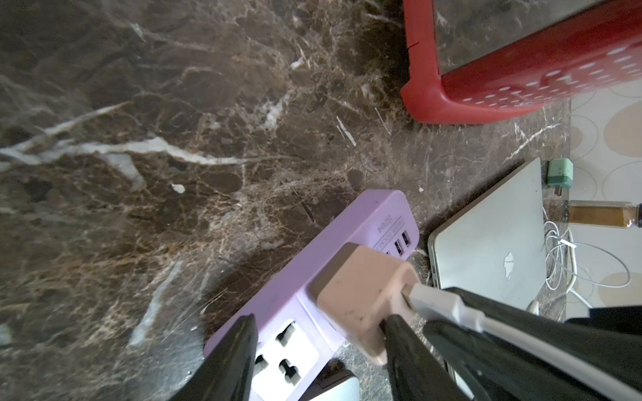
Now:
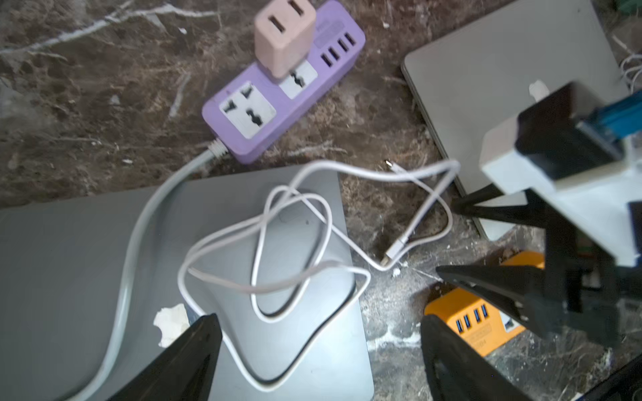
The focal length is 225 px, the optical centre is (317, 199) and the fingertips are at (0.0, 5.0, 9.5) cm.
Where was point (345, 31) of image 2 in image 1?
[404, 229]
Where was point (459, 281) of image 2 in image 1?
out of view
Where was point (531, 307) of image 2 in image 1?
out of view
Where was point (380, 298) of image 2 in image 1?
out of view
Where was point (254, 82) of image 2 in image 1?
[298, 319]
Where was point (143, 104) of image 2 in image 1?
[74, 332]
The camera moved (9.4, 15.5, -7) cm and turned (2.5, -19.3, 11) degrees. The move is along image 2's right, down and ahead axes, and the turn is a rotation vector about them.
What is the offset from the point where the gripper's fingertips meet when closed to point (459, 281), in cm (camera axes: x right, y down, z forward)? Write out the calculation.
Match in image 1: out of view, so can't triangulate
Depth: about 19.2 cm
Right of the camera: about 12.1 cm
Down from the camera: about 6.5 cm
From the fingertips = (right, down, depth) - fingertips = (12.1, 6.5, 19.2) - (0.0, 5.0, 9.5) = (12.1, 1.5, 9.7) cm
Is that point where the fingertips would close? no
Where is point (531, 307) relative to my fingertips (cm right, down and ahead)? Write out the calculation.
Match in image 1: out of view, so can't triangulate
Depth: about 13.9 cm
Right of the camera: about 13.3 cm
Down from the camera: about 6.3 cm
From the fingertips = (right, down, depth) - fingertips = (13.3, 6.3, 13.9) - (0.0, 5.0, 9.5) = (13.3, 1.3, 4.4) cm
Is that point where the fingertips would close? no
